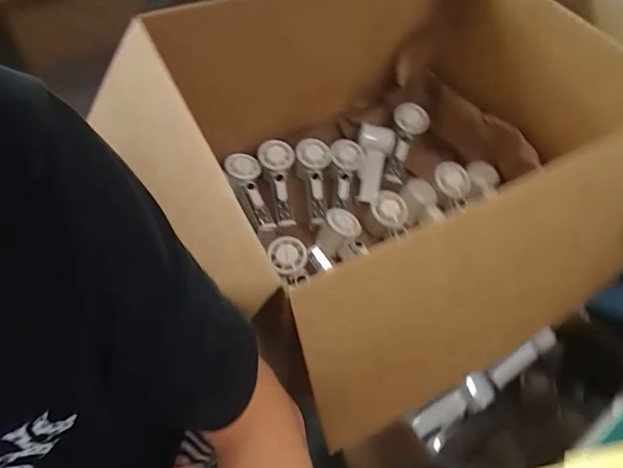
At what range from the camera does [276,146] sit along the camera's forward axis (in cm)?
75.2

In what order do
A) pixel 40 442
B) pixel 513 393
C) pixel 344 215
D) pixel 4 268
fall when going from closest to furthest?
1. pixel 40 442
2. pixel 4 268
3. pixel 344 215
4. pixel 513 393

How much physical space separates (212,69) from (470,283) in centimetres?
44.4

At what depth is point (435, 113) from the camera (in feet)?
2.60

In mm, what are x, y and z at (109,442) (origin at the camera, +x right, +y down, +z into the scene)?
(-175, 180, 381)

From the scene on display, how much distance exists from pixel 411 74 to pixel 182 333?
0.79 meters

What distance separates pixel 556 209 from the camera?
42.9cm

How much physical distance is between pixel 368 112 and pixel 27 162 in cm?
65.3

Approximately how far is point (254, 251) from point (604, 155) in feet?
1.17

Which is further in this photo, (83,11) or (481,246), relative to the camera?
(83,11)

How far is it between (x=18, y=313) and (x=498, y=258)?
40.6cm

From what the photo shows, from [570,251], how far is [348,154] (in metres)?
0.41

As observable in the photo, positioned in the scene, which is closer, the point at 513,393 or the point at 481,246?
the point at 481,246

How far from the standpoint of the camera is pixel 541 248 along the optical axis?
0.44 m

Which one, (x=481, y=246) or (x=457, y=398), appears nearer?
(x=481, y=246)

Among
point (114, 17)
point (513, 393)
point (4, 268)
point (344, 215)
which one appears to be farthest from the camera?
point (114, 17)

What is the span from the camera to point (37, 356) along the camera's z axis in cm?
33.1

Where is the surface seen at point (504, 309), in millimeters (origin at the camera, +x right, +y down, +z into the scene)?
(197, 77, 450)

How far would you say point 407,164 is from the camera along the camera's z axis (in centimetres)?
84.5

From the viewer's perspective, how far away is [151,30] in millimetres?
534

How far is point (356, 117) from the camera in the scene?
82.6 cm

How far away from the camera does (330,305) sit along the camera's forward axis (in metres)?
0.36

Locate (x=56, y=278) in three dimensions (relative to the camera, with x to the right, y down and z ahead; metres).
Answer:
(-0.178, 0.031, 0.307)
